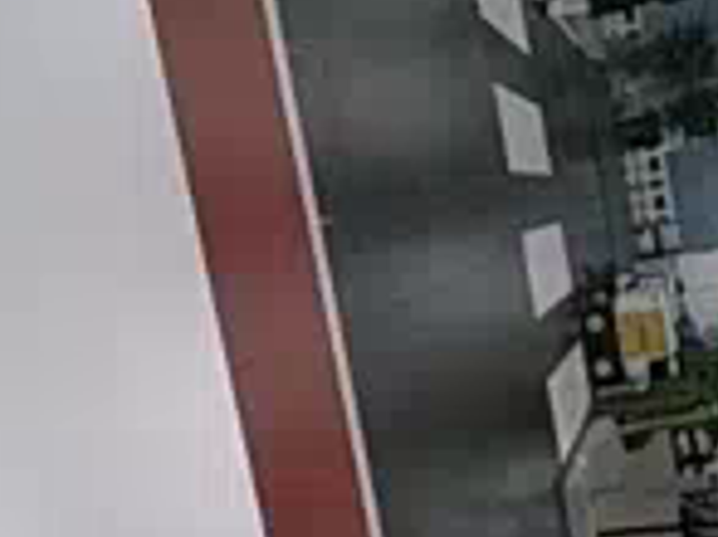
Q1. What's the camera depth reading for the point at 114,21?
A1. 1.9 feet

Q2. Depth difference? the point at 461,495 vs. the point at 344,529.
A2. 4.4 feet

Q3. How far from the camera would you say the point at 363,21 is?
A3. 13.8 feet

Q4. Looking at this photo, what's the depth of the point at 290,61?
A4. 10.9 feet

